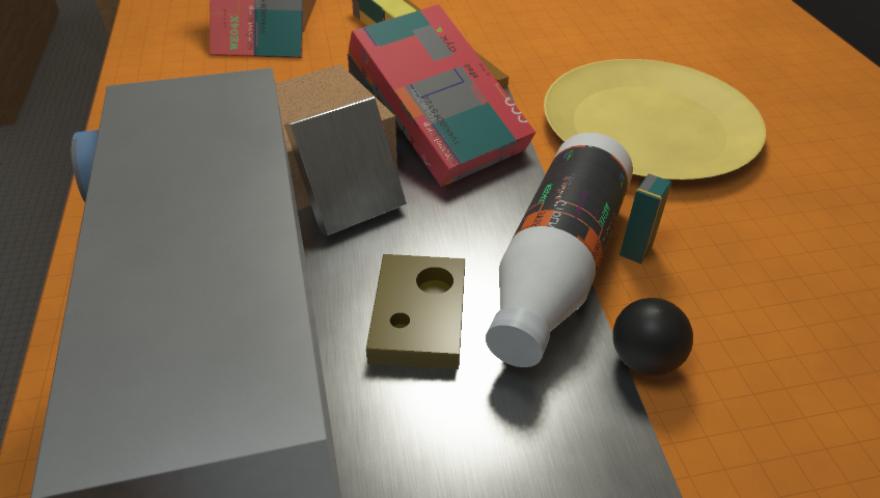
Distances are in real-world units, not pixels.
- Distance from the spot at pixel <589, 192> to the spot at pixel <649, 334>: 95 mm
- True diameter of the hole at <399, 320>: 11 mm
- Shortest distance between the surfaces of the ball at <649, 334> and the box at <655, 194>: 56 mm
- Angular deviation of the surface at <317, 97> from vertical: 90 deg
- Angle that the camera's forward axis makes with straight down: 46 deg
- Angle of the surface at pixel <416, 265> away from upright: 90 deg
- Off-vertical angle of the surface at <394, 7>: 90 deg
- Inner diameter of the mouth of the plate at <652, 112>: 161 mm
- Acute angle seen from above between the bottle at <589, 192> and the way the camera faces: 23 deg
